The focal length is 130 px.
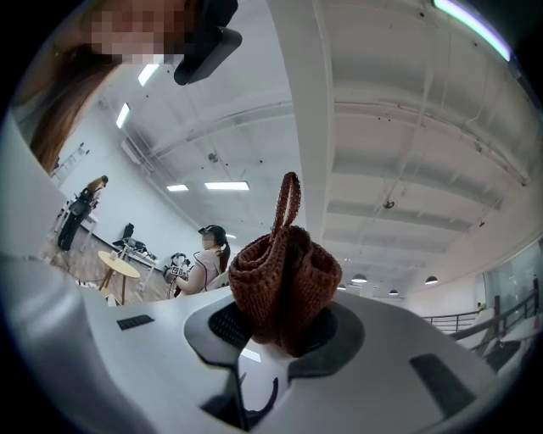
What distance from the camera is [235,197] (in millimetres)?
4704

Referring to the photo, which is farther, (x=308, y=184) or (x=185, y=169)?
(x=185, y=169)

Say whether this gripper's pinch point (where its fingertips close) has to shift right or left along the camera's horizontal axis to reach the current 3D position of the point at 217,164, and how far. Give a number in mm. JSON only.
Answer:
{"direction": "left", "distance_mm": 1709}

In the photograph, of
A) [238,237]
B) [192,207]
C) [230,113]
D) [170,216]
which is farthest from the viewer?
[238,237]

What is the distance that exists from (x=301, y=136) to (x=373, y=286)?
837.2 cm

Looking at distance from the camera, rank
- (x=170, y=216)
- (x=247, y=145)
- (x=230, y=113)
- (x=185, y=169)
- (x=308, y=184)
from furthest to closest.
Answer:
(x=170, y=216)
(x=185, y=169)
(x=247, y=145)
(x=230, y=113)
(x=308, y=184)

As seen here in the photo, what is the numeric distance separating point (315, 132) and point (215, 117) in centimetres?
249.4

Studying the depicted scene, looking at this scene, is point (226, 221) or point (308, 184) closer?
point (308, 184)

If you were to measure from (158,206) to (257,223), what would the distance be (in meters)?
4.638

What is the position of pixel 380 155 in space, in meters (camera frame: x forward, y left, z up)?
(1.854, -1.977, 1.199)

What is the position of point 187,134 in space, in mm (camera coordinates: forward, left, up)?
(2517, 2196, 2146)

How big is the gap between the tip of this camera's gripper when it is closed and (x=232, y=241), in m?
7.906

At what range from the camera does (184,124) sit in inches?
89.63

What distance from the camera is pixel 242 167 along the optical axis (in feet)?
11.150

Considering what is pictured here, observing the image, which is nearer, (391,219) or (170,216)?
(391,219)

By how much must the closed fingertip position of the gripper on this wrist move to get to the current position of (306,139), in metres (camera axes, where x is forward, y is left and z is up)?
(0.699, -0.233, 0.617)

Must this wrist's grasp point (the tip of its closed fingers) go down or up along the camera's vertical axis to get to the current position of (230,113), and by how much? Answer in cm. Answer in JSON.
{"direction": "up", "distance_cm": 207.7}

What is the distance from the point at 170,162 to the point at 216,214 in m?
3.182

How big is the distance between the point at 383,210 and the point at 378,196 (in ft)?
1.890

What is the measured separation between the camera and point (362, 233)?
152.22 inches

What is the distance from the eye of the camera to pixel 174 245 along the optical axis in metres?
5.447

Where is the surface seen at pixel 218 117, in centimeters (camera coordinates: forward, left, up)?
(206.7, 112.7, 205.9)

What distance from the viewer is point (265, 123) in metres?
2.205

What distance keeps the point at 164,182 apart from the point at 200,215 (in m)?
2.663

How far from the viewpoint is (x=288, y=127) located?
217.9 cm

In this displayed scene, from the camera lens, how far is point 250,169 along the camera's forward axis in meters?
3.402

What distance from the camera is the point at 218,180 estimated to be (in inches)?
162.29
